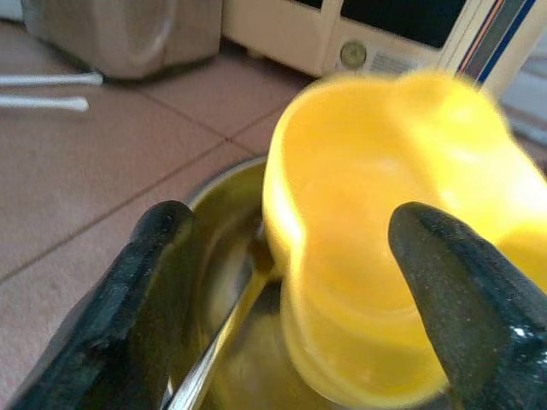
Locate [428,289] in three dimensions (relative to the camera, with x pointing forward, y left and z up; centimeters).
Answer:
(8.2, -3.6, -2.0)

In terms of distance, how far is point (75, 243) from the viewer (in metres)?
0.150

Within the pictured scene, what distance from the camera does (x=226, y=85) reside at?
0.890ft

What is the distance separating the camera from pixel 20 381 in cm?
11.0

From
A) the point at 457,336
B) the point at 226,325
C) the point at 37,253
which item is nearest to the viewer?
the point at 457,336

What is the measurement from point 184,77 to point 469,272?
254mm

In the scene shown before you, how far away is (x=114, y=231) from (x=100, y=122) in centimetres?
8.9

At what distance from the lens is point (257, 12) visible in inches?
10.56

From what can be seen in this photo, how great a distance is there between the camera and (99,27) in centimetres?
21.1

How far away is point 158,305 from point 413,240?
0.212 feet

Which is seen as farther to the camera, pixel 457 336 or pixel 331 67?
pixel 331 67

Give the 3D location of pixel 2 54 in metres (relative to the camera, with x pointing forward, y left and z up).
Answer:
(0.245, 0.195, 0.107)

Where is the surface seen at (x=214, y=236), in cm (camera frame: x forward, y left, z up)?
(14.3, 2.6, -1.3)

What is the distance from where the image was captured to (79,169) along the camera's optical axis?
18.1cm

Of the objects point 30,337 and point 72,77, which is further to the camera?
point 72,77

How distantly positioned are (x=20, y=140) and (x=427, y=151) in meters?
0.214

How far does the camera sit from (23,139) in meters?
0.189

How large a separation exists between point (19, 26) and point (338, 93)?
287mm

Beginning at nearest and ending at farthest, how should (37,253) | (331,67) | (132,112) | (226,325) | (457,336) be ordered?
(457,336), (226,325), (37,253), (132,112), (331,67)

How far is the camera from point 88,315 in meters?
0.059

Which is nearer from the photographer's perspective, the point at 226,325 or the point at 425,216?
the point at 425,216

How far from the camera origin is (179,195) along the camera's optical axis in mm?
181

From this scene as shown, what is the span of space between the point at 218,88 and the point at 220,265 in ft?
0.565
